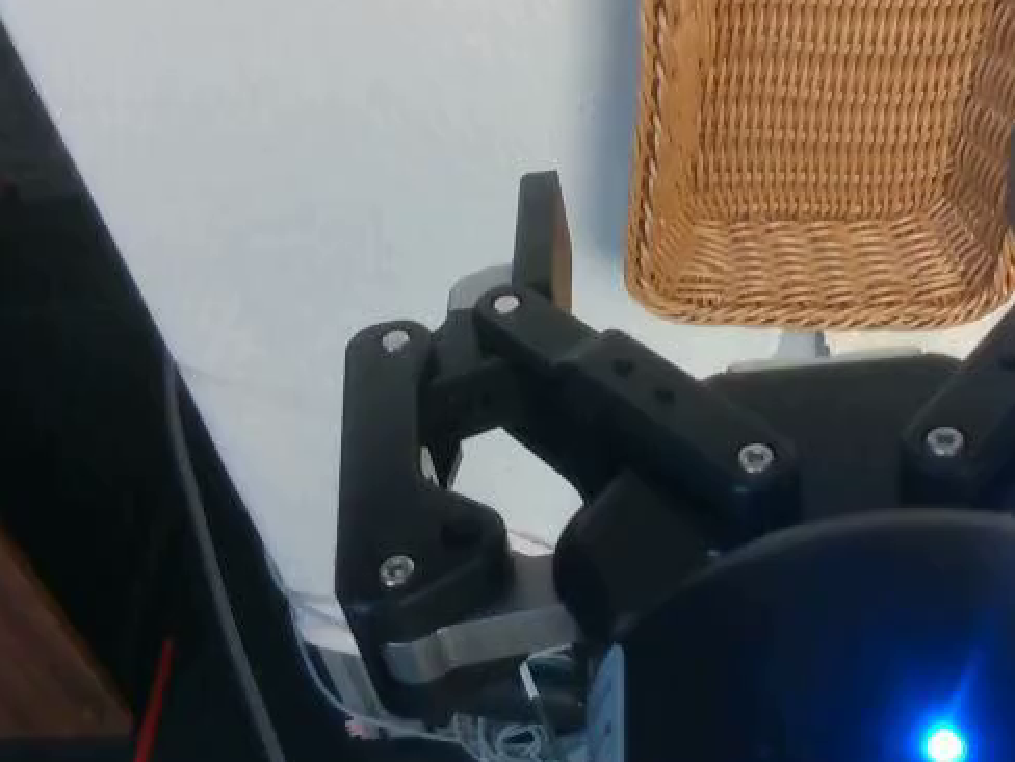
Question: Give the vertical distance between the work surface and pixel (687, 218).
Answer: 2.1 cm

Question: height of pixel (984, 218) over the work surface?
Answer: 3.4 cm

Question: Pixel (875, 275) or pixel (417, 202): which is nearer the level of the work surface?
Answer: Pixel (417, 202)

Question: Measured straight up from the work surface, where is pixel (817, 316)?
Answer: 6.3 cm

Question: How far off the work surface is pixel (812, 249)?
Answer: 2.8 cm

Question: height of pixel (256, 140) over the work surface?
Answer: 0.0 cm

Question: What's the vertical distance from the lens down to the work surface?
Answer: 51.2 cm

